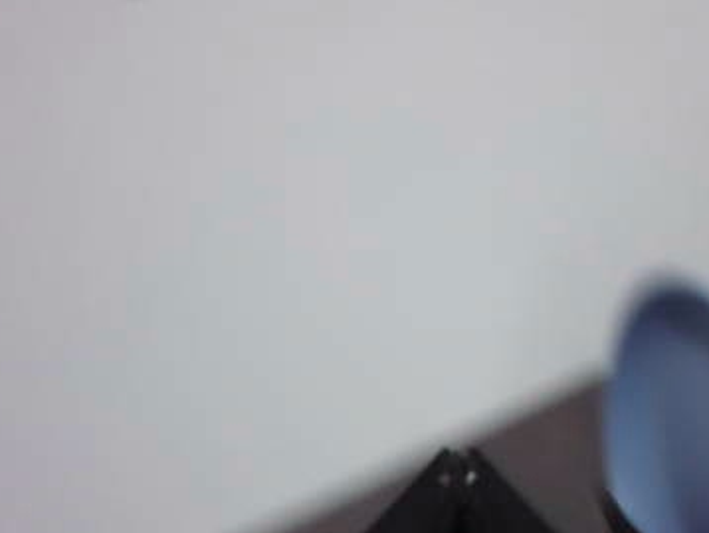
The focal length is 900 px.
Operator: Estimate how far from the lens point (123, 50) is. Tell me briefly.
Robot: Measured from the camera, point (123, 50) is 28.2 inches away.
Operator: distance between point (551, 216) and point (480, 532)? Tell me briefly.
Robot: The Euclidean distance from point (551, 216) to point (480, 532) measures 27.0 inches.
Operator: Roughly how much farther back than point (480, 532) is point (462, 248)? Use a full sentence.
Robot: The offset in depth of point (462, 248) relative to point (480, 532) is 26.1 inches.
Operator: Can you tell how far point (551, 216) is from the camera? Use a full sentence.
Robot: Seen from the camera, point (551, 216) lies at a depth of 30.1 inches.
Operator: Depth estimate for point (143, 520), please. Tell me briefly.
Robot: The range from the camera to point (143, 520) is 30.9 inches.
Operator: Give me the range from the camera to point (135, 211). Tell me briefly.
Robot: Looking through the camera, point (135, 211) is about 29.0 inches away.
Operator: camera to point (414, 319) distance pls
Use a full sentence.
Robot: From where the picture was taken, point (414, 319) is about 30.4 inches away.
